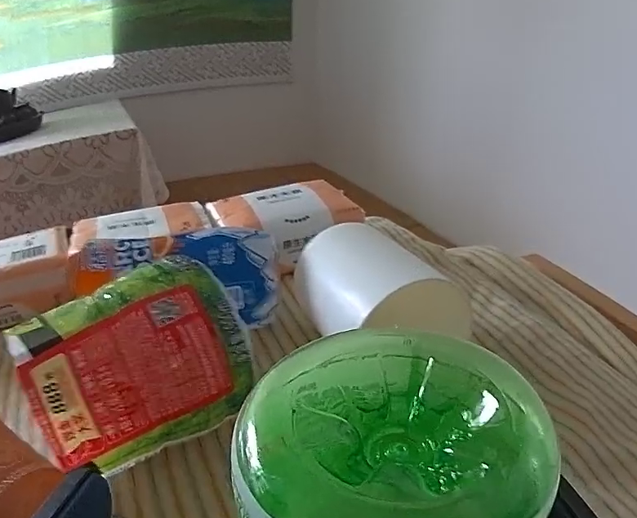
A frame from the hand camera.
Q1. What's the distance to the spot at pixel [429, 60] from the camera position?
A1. ~1.19 m.

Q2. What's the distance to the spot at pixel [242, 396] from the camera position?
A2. ~0.22 m.

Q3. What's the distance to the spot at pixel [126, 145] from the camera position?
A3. ~0.95 m.

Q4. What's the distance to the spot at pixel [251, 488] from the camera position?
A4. ~0.08 m.

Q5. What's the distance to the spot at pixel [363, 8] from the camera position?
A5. ~1.40 m.

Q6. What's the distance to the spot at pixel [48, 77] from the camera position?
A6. ~1.39 m.

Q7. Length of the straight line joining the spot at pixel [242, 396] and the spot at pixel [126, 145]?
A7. ~0.86 m.

